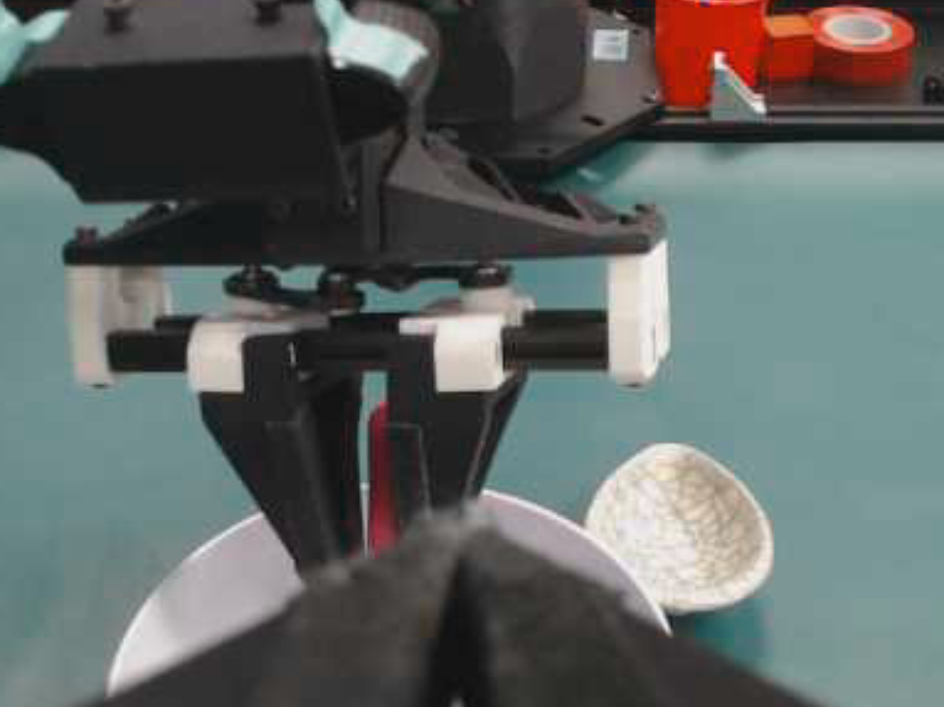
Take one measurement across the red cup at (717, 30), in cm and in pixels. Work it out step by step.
Physical size ~ 6.0 cm
Edge pixels: (654, 30), (767, 30)
Size in the image = 767 - 654 = 113 px
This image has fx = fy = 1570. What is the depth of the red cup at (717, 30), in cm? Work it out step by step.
Depth = focal length * physical size / size in the image = 1570 * 6.0 / 113 = 83.4 cm
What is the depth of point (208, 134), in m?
0.279
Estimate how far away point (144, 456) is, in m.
0.610
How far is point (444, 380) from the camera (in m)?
0.345
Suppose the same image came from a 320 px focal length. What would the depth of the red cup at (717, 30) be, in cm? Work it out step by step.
Depth = focal length * physical size / size in the image = 320 * 6.0 / 113 = 17.0 cm
